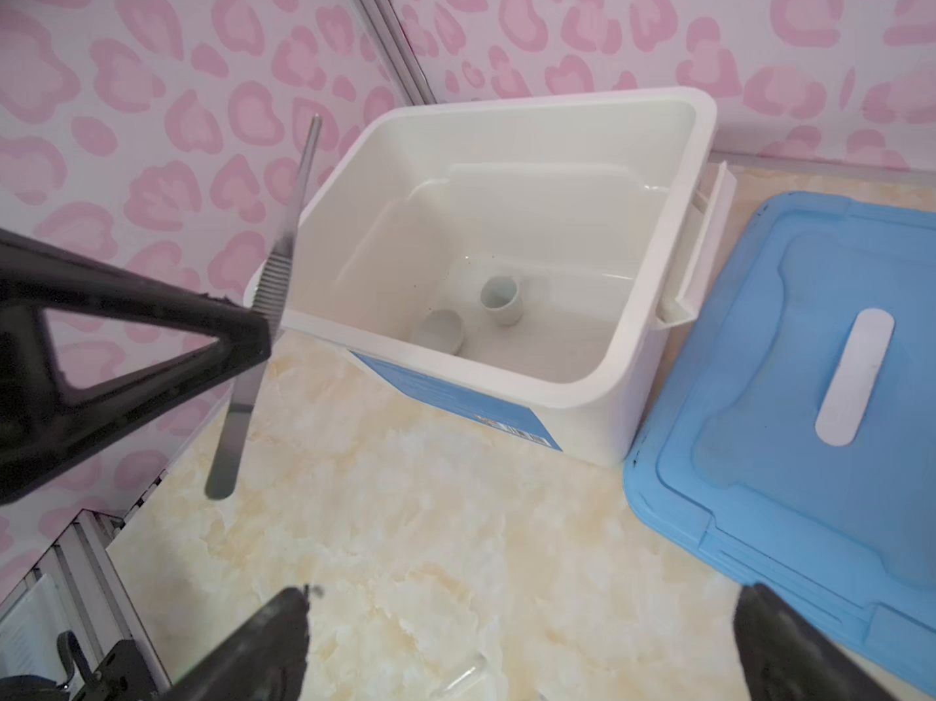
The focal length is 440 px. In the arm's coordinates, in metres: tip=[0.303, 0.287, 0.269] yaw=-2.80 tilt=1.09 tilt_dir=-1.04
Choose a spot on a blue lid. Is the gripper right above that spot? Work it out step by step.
Blue lid: pixel (882, 442)
Spot straight below the gripper: (647, 652)
Gap right in the picture ≈ 0.178 m
Gap up in the picture ≈ 0.110 m
Picture right, in the arm's axes = (cos(yaw), sin(yaw)) = (cos(-2.80), sin(-2.80)) = (-0.942, -0.335)
Picture up, in the arm's axes = (-sin(yaw), cos(yaw)) = (0.335, -0.942)
Move = gap right × picture right + gap up × picture up = 0.178 × (-0.942, -0.335) + 0.110 × (0.335, -0.942) = (-0.131, -0.163) m
New position = tip + move = (0.303, 0.287) + (-0.131, -0.163) = (0.172, 0.124) m
Distance to move = √((-0.131)² + (-0.163)²) = 0.209 m
Lined up (within 0.02 m)? 0.209 ≥ 0.02, so no
